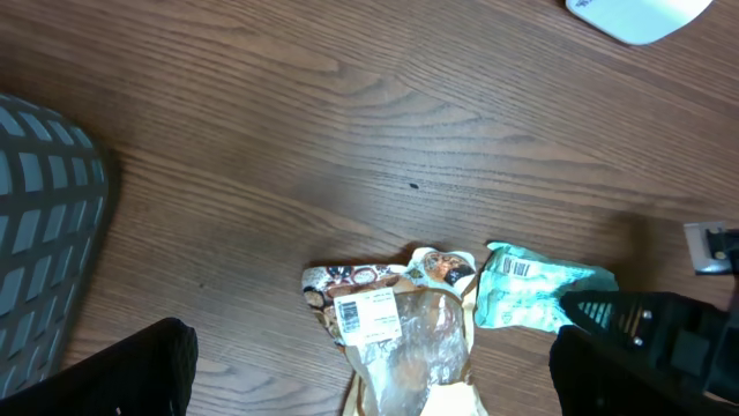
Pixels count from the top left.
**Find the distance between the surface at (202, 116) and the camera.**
31.0cm

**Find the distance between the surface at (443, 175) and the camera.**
33.6cm

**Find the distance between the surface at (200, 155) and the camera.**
31.4cm

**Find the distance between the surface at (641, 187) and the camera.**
35.6cm

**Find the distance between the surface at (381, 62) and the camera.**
31.9cm

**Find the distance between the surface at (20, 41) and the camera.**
29.0cm

